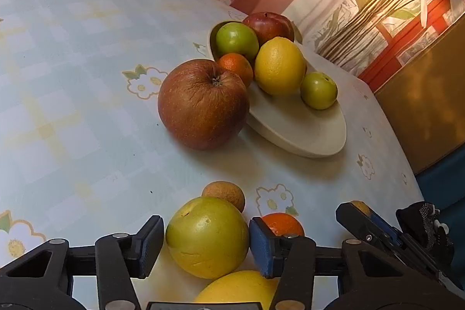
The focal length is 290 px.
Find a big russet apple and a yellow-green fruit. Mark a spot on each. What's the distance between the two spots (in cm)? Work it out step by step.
Big russet apple: pixel (203, 104), depth: about 18.3 cm
Yellow-green fruit: pixel (207, 237), depth: about 13.3 cm
Offset across the image: about 7.1 cm
Depth offset = 18.3 - 13.3 = 5.0 cm
Total distance = sqrt(offset across the image^2 + depth offset^2) = sqrt(7.1^2 + 5.0^2) = 8.7 cm
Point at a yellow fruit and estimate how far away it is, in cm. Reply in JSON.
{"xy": [238, 287], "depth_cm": 12.5}
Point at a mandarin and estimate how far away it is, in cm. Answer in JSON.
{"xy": [282, 225], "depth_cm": 17.9}
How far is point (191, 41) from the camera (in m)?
0.301
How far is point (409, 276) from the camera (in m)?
0.061
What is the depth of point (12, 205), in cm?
13.3
